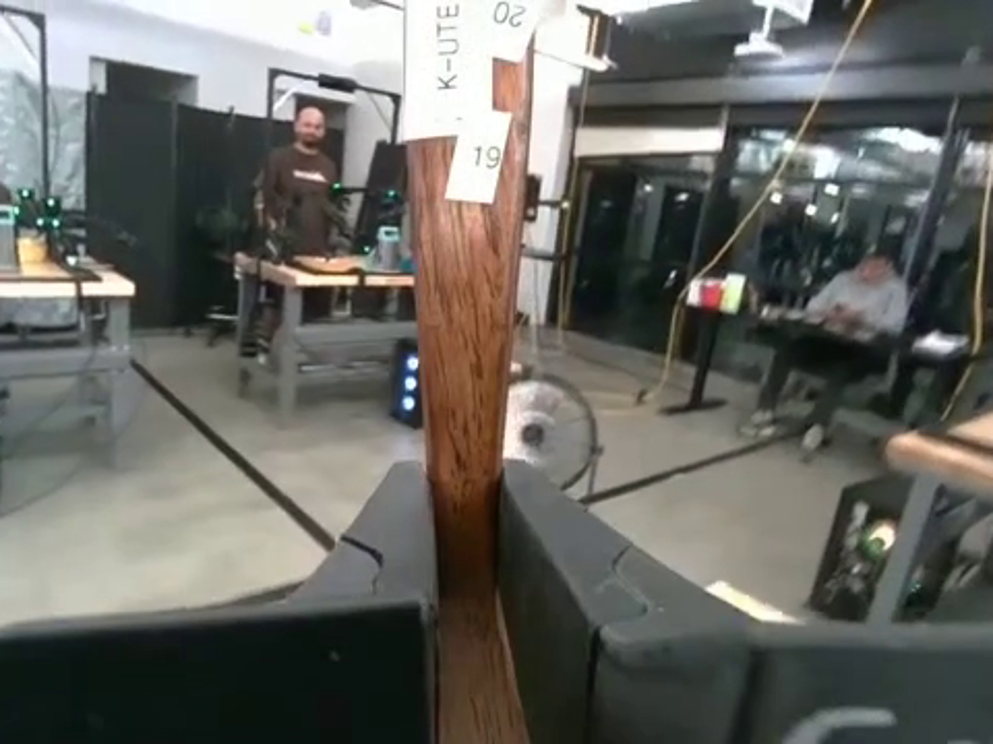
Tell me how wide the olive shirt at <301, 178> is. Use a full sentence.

In reality, the olive shirt at <301, 178> is 1.1 feet wide.

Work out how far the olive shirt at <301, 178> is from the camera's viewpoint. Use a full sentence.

The camera sees the olive shirt at <301, 178> at a depth of 11.6 feet.

